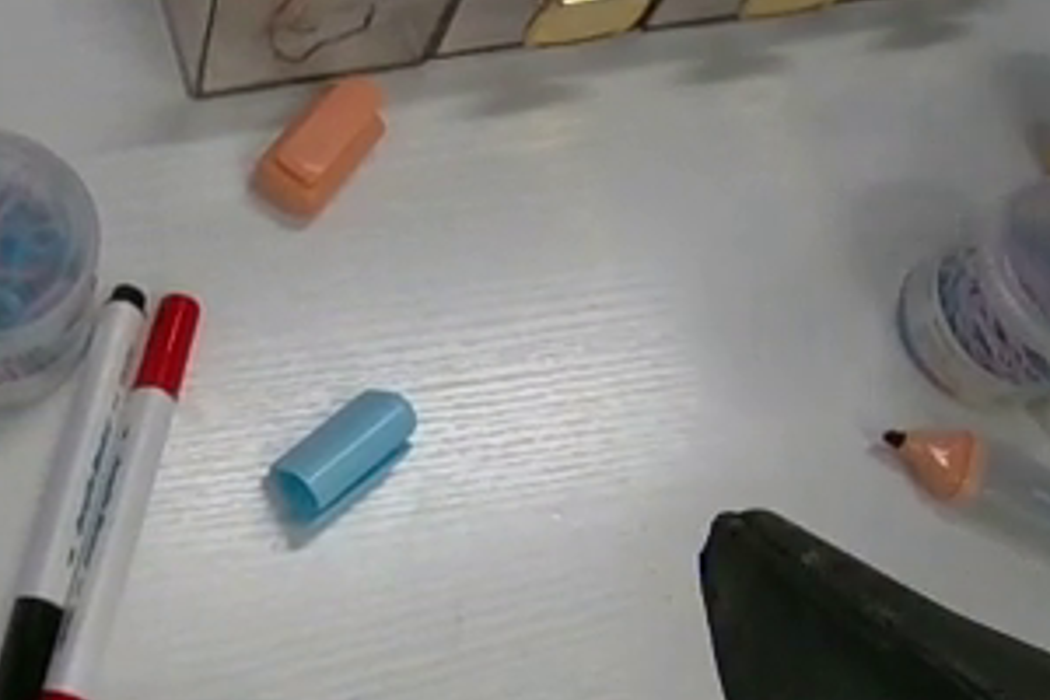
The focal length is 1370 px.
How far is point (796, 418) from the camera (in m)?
0.425
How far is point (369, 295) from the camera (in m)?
0.408
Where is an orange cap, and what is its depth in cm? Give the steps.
Position in the image: (327, 141)
Edges: (274, 202), (375, 86)
Size in pixels = √((375 − 274)² + (202 − 86)²) = 154 px
Physical size ≈ 4.8 cm
Distance from the camera = focal length × physical size ÷ size in pixels = 1370 × 4.8 ÷ 154 = 42.7 cm
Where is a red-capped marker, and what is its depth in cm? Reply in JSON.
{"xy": [124, 491], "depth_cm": 36.3}
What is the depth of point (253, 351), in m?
0.394
